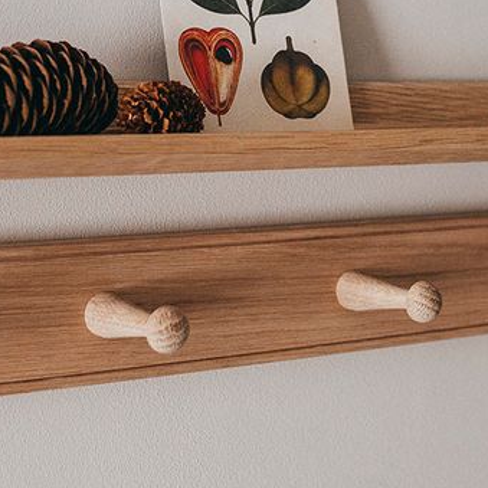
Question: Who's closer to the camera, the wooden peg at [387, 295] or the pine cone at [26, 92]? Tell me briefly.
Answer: The pine cone.

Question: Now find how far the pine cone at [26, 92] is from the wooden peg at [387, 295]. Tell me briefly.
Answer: Close to 23.8 cm.

